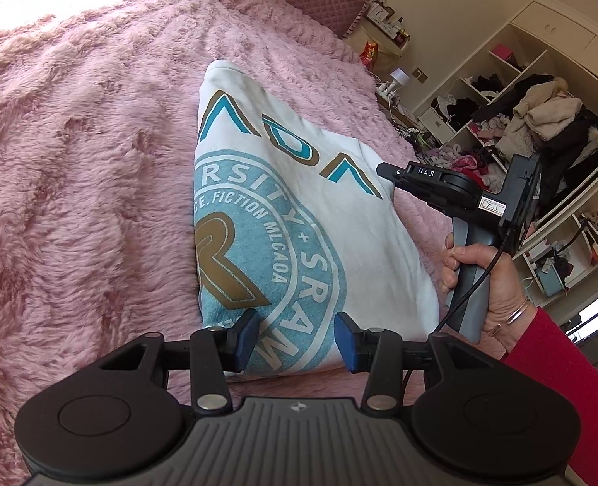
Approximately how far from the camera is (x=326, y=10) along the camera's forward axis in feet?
4.578

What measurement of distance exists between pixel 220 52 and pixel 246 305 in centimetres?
49.8

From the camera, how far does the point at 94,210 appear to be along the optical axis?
0.452 feet

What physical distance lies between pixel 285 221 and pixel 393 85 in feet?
5.091

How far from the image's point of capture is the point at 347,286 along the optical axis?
0.212 m

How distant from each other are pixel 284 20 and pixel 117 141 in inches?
56.11

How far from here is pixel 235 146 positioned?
225mm

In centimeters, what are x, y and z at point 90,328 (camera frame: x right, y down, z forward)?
(-9.9, 4.0, 10.6)

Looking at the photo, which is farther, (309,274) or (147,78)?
(147,78)

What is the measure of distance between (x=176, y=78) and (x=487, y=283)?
397 mm

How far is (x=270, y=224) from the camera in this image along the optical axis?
192 millimetres

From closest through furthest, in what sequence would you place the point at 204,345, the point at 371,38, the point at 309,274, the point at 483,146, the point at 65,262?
the point at 204,345 < the point at 65,262 < the point at 309,274 < the point at 371,38 < the point at 483,146

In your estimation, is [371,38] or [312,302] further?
[371,38]

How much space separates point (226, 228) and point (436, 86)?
2909mm

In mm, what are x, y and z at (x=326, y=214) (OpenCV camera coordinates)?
(24, -24, 248)

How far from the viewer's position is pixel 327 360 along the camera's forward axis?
17.0 centimetres

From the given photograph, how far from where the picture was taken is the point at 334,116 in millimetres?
537

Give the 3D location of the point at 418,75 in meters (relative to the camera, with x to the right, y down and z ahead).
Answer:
(1.086, -1.529, 2.142)

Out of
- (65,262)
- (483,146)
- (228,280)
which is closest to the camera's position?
(65,262)

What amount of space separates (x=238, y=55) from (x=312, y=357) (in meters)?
0.560

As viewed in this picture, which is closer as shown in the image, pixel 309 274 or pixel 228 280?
pixel 228 280

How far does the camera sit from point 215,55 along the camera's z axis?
0.403 metres

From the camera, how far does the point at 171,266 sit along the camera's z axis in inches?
6.18
